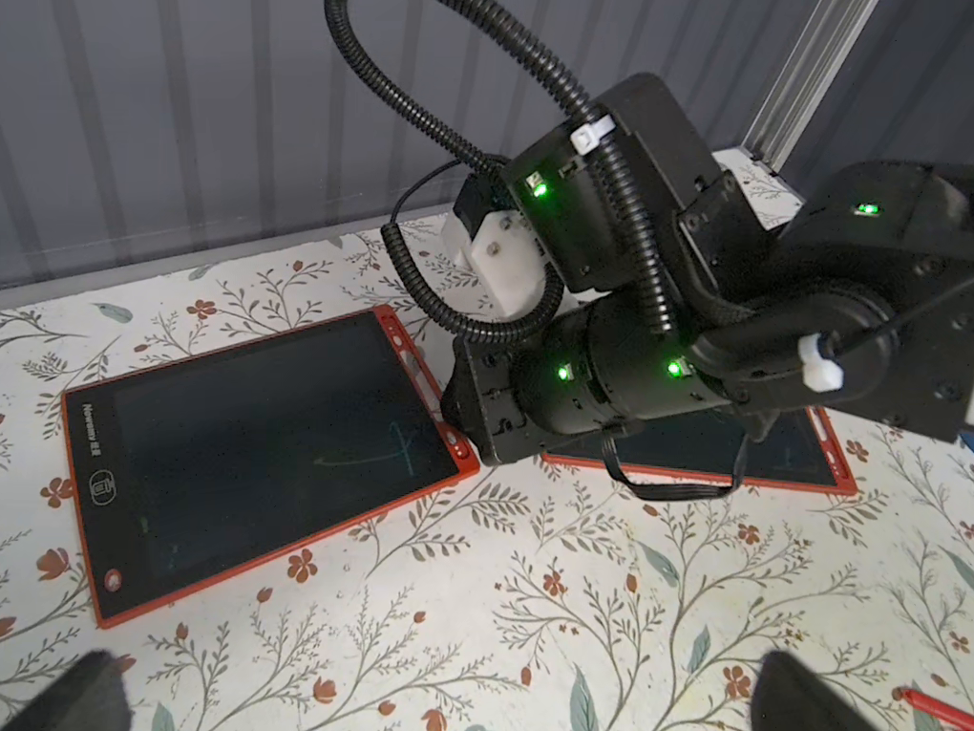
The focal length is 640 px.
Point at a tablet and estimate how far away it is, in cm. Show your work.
Position in the image: (240, 448)
Edges: (77, 513), (427, 371)
Apparent size = sqrt((427 - 77)**2 + (513 - 371)**2) = 378 px
Physical size ~ 22.1 cm
Distance from the camera = focal length * physical size / apparent size = 640 * 22.1 / 378 = 37.4 cm
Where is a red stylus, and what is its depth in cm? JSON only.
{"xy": [921, 698], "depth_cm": 35.5}
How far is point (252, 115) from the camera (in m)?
0.467
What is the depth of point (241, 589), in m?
0.339
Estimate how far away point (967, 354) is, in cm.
17.2
